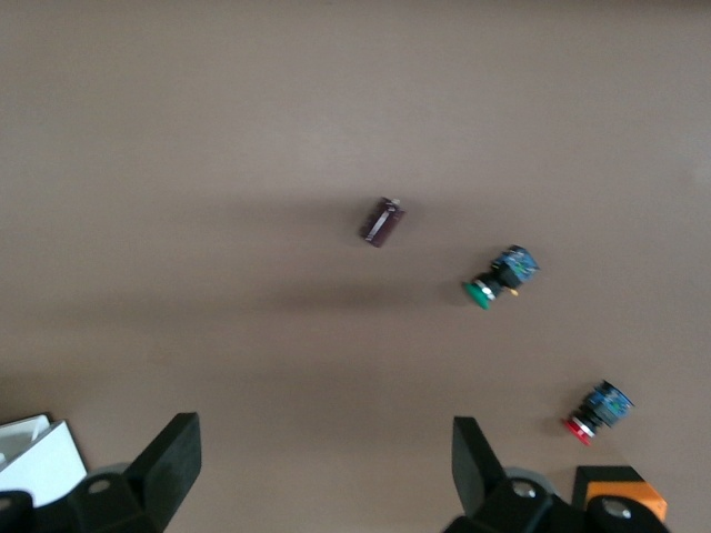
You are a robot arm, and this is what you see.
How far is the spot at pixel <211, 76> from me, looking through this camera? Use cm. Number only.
45.9
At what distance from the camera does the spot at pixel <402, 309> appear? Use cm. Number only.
51.9
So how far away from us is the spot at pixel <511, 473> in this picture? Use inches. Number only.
22.3
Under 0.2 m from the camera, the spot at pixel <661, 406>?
no
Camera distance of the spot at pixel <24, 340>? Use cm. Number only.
52.6
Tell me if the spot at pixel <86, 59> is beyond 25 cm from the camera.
yes
